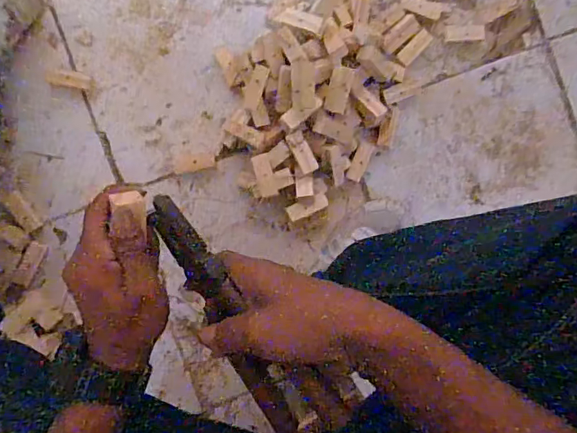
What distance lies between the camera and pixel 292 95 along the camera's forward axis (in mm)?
545

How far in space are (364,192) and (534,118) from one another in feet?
0.827

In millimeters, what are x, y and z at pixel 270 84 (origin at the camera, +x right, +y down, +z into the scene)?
(-21, -159, 566)

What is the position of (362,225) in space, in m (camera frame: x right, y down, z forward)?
(0.090, 0.011, 0.572)

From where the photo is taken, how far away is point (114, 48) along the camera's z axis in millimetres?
593

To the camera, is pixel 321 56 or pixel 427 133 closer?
pixel 321 56

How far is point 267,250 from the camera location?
61.2cm

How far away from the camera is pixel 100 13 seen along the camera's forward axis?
0.592m

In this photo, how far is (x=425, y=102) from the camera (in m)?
0.624

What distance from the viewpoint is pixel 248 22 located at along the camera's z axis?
60.7 cm

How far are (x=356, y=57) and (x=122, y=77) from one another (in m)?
0.295

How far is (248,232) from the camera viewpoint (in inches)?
24.15

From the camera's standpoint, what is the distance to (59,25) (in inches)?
23.17

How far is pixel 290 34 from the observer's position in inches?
21.92

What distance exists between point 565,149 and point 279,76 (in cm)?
40.2

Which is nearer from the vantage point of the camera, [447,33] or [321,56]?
[321,56]

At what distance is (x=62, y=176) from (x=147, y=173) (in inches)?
4.10

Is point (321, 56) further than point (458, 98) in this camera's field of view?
No

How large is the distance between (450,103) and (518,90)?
94 mm

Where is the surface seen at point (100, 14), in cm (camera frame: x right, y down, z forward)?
(-23.8, -25.6, 59.3)

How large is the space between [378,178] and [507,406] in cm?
36.6
